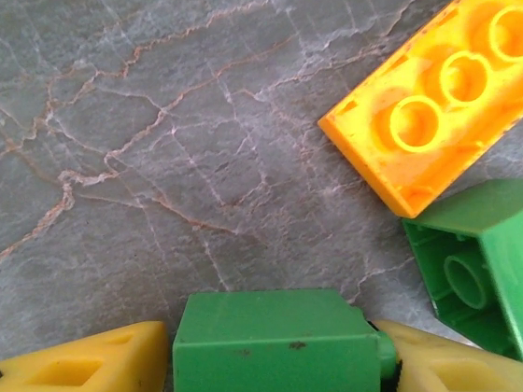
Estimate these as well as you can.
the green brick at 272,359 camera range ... 6.5cm
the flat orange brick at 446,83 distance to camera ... 9.0cm
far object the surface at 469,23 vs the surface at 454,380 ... The surface at 469,23
